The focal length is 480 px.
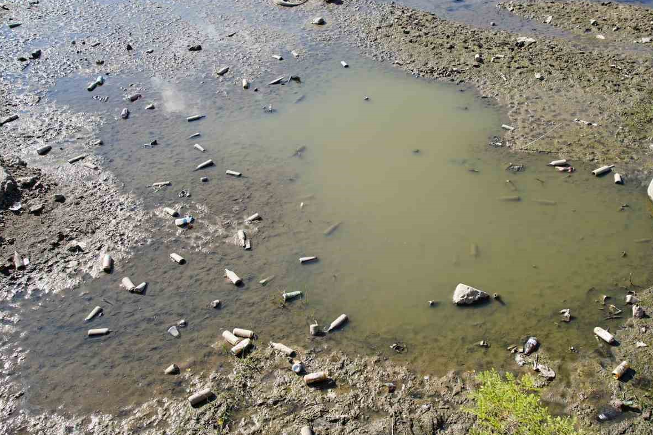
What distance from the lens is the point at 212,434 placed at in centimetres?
471

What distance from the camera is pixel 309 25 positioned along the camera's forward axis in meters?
11.9

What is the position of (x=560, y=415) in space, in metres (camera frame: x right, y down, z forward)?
(2.30, 1.95, 4.61)

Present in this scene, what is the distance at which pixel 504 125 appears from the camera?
8.35m

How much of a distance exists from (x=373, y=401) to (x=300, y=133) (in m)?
5.10

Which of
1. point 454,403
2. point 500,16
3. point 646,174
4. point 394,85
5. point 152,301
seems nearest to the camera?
point 454,403

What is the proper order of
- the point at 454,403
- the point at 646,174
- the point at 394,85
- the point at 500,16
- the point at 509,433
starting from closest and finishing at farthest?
the point at 509,433 → the point at 454,403 → the point at 646,174 → the point at 394,85 → the point at 500,16

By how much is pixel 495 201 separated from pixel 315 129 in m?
3.44

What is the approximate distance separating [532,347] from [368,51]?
7.71m

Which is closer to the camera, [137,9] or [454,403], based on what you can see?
[454,403]

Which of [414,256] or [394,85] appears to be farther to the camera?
[394,85]

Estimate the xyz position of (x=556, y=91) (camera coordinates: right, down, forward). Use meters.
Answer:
(4.46, -2.43, 9.02)

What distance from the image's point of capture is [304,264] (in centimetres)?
640

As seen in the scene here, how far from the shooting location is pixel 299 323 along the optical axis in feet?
18.7

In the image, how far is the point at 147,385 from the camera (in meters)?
5.20

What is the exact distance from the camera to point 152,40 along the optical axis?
11.4 meters

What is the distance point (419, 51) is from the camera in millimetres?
10582

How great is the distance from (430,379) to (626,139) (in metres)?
5.74

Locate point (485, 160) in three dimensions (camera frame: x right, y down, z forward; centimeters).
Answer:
(261, -94, 776)

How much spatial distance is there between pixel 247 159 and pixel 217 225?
156cm

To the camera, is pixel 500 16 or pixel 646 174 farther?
pixel 500 16

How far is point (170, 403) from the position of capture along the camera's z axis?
501 centimetres

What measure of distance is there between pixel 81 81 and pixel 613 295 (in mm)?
10249
